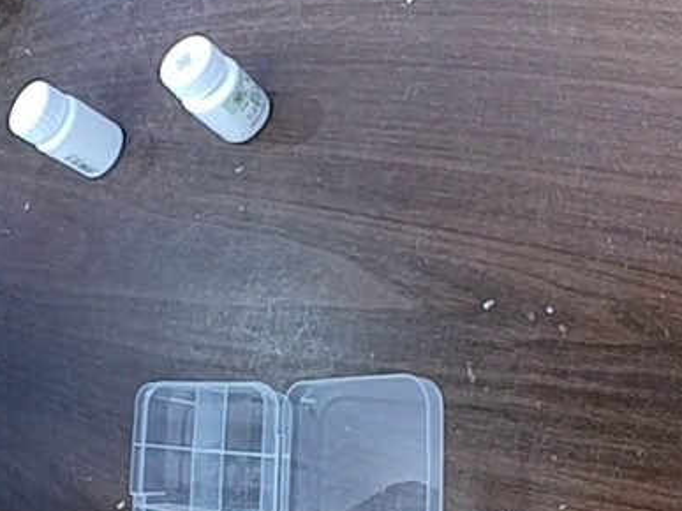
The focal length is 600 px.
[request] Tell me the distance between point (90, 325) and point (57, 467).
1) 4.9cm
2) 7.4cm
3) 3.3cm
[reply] 2
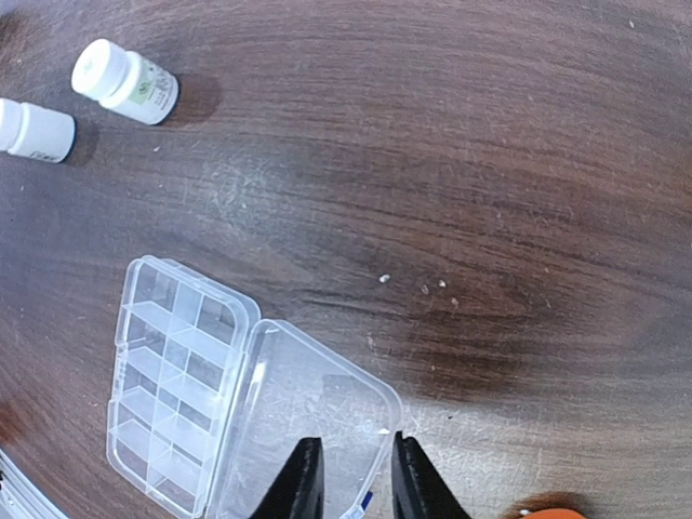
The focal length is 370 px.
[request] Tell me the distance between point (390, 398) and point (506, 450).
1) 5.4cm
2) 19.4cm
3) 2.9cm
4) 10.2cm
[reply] 1
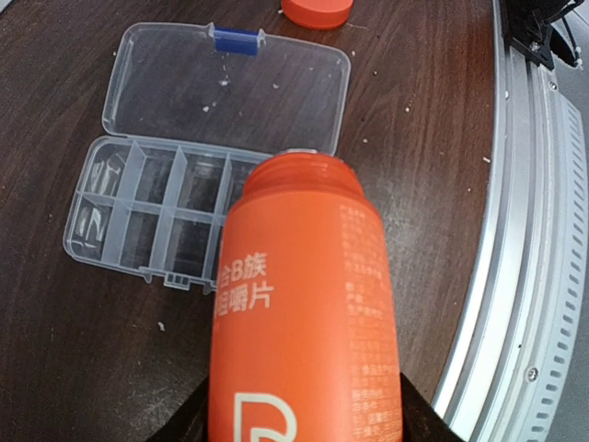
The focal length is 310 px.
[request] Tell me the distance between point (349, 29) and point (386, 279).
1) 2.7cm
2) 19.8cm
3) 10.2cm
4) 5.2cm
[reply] 2
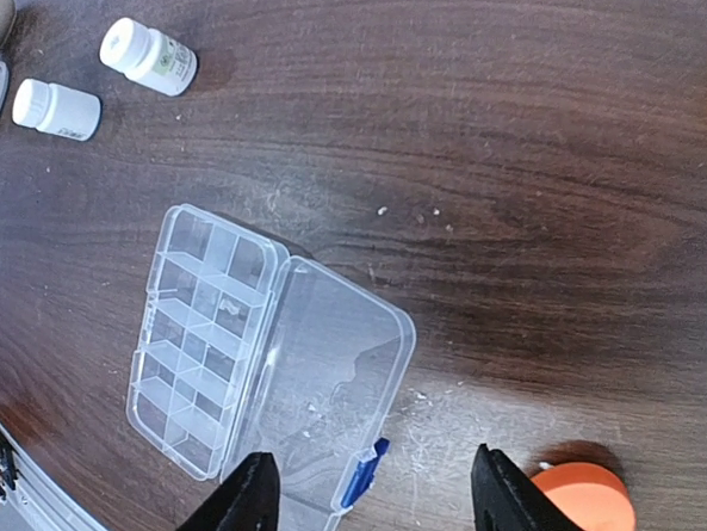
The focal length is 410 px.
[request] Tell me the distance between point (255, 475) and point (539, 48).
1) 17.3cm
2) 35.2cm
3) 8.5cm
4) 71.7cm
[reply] 1
